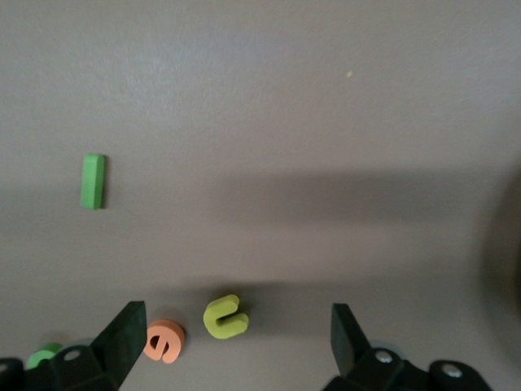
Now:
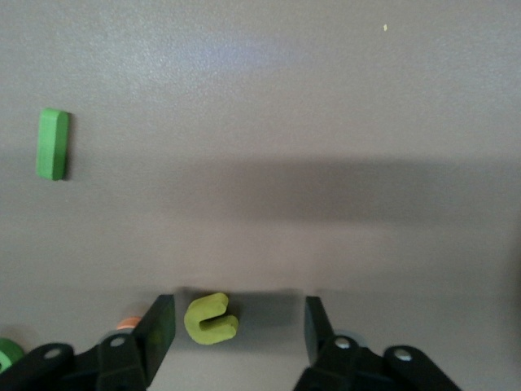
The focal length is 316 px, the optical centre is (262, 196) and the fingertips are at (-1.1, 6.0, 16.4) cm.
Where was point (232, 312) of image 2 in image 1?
[243, 310]
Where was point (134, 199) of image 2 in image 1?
[158, 220]
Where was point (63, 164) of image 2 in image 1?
[101, 196]
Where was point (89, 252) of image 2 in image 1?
[123, 266]
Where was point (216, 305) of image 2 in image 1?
[229, 305]
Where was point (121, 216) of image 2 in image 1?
[148, 235]
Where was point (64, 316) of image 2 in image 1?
[103, 321]
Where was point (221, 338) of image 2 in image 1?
[234, 332]
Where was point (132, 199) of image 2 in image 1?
[156, 220]
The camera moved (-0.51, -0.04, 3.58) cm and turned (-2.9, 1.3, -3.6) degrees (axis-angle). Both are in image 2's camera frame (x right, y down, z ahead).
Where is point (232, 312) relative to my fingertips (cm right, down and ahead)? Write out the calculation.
Match in image 1: (243, 310)
Lens distortion: small
With the camera's turn undone = (243, 310) rotated by (2.9, -1.3, 3.6) degrees = (230, 291)
Disparity in y = 291 - 312 = -21 px
Pixels from centre = 291 - 196 = 95 px
Depth = (focal length · move down - pixels from centre · move ahead) / disparity = (316 · (-0.04) - 95 · 3.58) / (-21) = (-12.64 - 340.1) / (-21) = -352.74 / (-21) = 16.8 cm
Right of the camera = (x - centre x) · depth / focal length = (232 - 262) · 16.8 / 316 = -1.6 cm
Down from the camera = (y - centre y) · depth / focal length = (312 - 196) · 16.8 / 316 = 6.2 cm
From the fingertips = (right, down, depth) - fingertips = (-1.6, 6.2, 16.8) - (-1.1, 6.0, 16.4) = (-0.5, 0.2, 0.4) cm
Between the fingers? yes
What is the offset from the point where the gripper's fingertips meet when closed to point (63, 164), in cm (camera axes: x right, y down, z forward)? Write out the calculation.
Match in image 1: (101, 196)
Lens distortion: small
With the camera's turn undone = (101, 196) rotated by (2.9, -1.3, 3.6) degrees = (92, 169)
Disparity in x = 92 - 63 = 29 px
Pixels from centre = 92 - 262 = -170 px
Depth = (focal length · move right - pixels from centre · move ahead) / disparity = (316 · (-0.51) - (-170) · 3.58) / 29 = (-161.16 - (-608.6)) / 29 = 447.44 / 29 = 15.4 cm
Right of the camera = (x - centre x) · depth / focal length = (63 - 262) · 15.4 / 316 = -9.7 cm
Down from the camera = (y - centre y) · depth / focal length = (164 - 196) · 15.4 / 316 = -1.6 cm
From the fingertips = (right, down, depth) - fingertips = (-9.7, -1.6, 15.4) - (-1.1, 6.0, 16.4) = (-8.6, -7.6, -1.0) cm
Between the fingers? no
